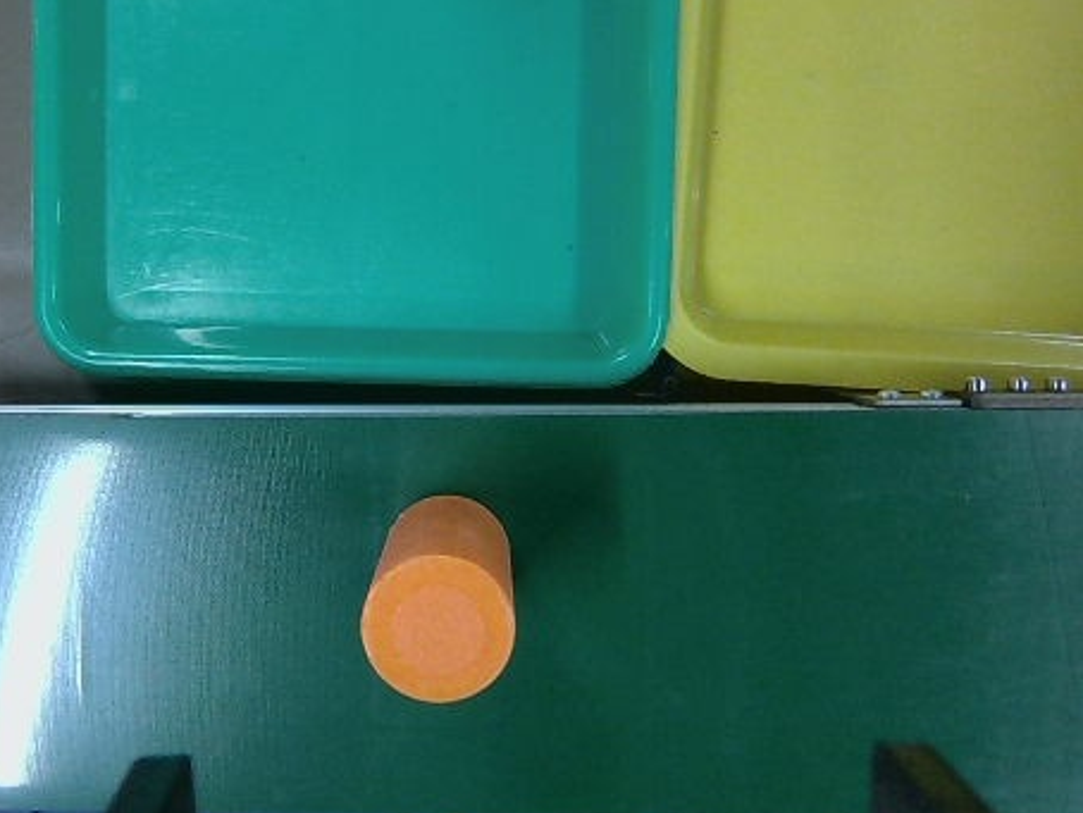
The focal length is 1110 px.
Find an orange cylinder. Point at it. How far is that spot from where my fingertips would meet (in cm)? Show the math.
Where the fingertips would meet: at (525, 773), depth ≈ 16.0 cm
Orange cylinder: at (435, 625), depth ≈ 30.8 cm
Ahead = object depth − fingertip depth = 30.8 − 16.0 = 14.8 cm
Right of the fingertips ≈ -1.4 cm
Down from the fingertips ≈ 1.2 cm
Straight-line distance = √(ahead² + right² + down²) = √(14.8² + (-1.4)² + 1.2²) = 14.9 cm
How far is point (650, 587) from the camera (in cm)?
39.6
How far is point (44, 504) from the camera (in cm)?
40.4
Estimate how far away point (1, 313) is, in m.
0.468
